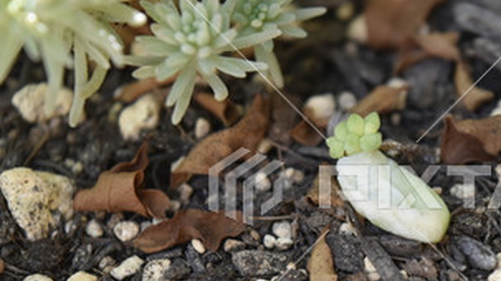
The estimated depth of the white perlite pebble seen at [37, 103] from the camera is 26.4 cm.
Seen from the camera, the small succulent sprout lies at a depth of 23.5 cm.
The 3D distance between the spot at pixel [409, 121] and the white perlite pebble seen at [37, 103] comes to 7.9 cm.
